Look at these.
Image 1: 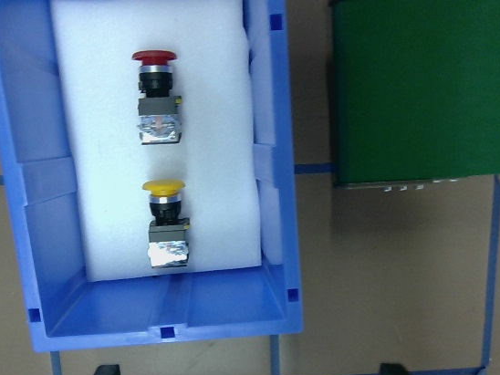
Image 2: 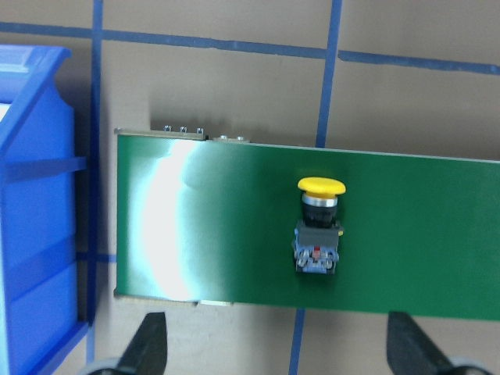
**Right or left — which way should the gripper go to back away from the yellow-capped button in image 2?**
Left

